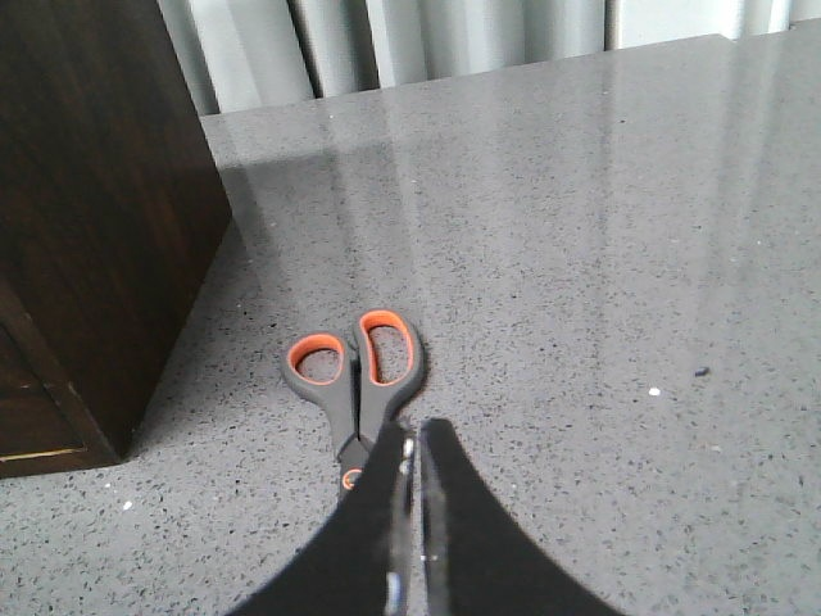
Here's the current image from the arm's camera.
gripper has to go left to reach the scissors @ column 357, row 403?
Yes

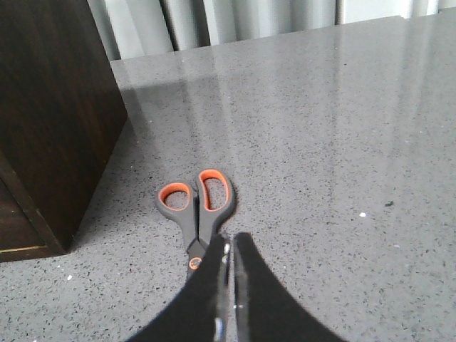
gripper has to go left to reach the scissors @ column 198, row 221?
Yes

